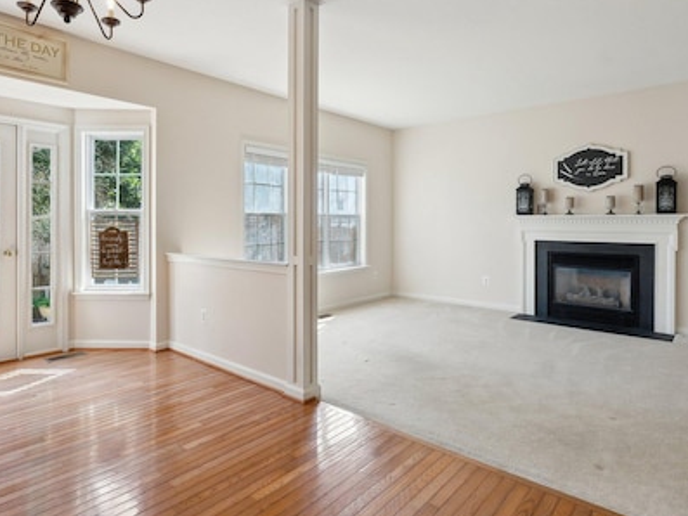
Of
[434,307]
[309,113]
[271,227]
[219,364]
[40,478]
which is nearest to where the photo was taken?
[40,478]

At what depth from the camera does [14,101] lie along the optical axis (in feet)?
11.7

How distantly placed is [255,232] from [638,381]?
12.4ft

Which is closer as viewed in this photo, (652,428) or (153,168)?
(652,428)

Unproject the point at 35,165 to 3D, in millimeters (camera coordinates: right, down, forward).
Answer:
(-2813, -843, 3792)

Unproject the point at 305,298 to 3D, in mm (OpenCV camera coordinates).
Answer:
(-281, 269, 3185)

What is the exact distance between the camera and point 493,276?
671 cm

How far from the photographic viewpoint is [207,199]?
15.1ft

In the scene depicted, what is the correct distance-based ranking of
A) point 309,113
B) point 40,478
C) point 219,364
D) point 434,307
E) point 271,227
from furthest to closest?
point 434,307
point 271,227
point 219,364
point 309,113
point 40,478

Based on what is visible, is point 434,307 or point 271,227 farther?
point 434,307

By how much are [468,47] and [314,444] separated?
3.46 metres

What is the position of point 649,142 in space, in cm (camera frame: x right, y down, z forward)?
(339, -134, 560)

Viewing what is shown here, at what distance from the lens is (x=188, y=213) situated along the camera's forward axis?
4.43 m

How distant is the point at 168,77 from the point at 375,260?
419cm

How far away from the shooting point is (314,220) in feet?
10.5

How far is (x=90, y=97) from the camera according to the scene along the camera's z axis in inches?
142

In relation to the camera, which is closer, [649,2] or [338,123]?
[649,2]

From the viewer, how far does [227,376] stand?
144 inches

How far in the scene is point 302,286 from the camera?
317 centimetres

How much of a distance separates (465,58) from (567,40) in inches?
32.0

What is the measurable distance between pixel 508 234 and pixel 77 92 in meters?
5.46

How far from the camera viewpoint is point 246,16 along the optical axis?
3.23m

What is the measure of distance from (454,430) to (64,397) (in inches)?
103
